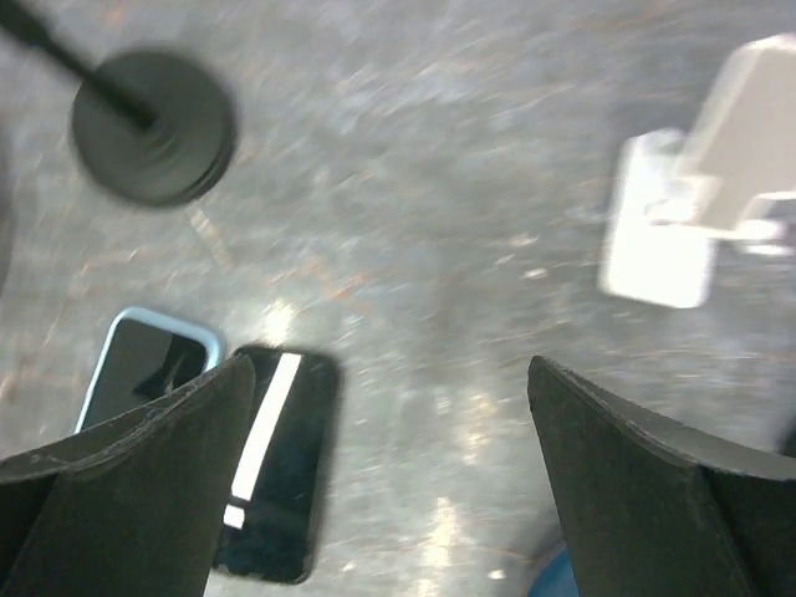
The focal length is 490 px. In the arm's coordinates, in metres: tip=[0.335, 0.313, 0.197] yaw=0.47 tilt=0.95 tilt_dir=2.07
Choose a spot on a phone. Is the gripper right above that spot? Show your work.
Phone: at (271, 516)
Spot straight below the gripper: (400, 353)
Gap right in the picture ≈ -0.084 m
Gap up in the picture ≈ -0.106 m
Picture right, in the arm's axes = (cos(yaw), sin(yaw)) = (cos(0.47), sin(0.47)) = (0.892, 0.453)
Picture up, in the arm's axes = (-sin(yaw), cos(yaw)) = (-0.453, 0.892)
Move = gap right × picture right + gap up × picture up = -0.084 × (0.892, 0.453) + (-0.106) × (-0.453, 0.892) = (-0.027, -0.133) m
New position = tip + move = (0.335, 0.313) + (-0.027, -0.133) = (0.308, 0.180) m
Length of the move = √((-0.027)² + (-0.133)²) = 0.136 m
Lined up (within 0.02 m)? 0.136 ≥ 0.02, so no
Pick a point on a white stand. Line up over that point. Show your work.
White stand: at (703, 189)
Spot straight below the gripper: (400, 353)
Gap right in the picture ≈ 0.162 m
Gap up in the picture ≈ 0.087 m
Picture right, in the arm's axes = (cos(yaw), sin(yaw)) = (cos(0.47), sin(0.47)) = (0.892, 0.453)
Picture up, in the arm's axes = (-sin(yaw), cos(yaw)) = (-0.453, 0.892)
Move = gap right × picture right + gap up × picture up = 0.162 × (0.892, 0.453) + 0.087 × (-0.453, 0.892) = (0.105, 0.151) m
New position = tip + move = (0.335, 0.313) + (0.105, 0.151) = (0.440, 0.464) m
Length of the move = √(0.105² + 0.151²) = 0.184 m
Already lined up (within 0.02 m)? 0.184 ≥ 0.02, so no
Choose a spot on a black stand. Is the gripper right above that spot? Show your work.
Black stand: at (153, 117)
Spot straight below the gripper: (400, 353)
Gap right in the picture ≈ -0.160 m
Gap up in the picture ≈ 0.154 m
Picture right, in the arm's axes = (cos(yaw), sin(yaw)) = (cos(0.47), sin(0.47)) = (0.892, 0.453)
Picture up, in the arm's axes = (-sin(yaw), cos(yaw)) = (-0.453, 0.892)
Move = gap right × picture right + gap up × picture up = -0.160 × (0.892, 0.453) + 0.154 × (-0.453, 0.892) = (-0.212, 0.065) m
New position = tip + move = (0.335, 0.313) + (-0.212, 0.065) = (0.123, 0.378) m
Length of the move = √((-0.212)² + 0.065²) = 0.222 m
Lined up (within 0.02 m)? 0.222 ≥ 0.02, so no
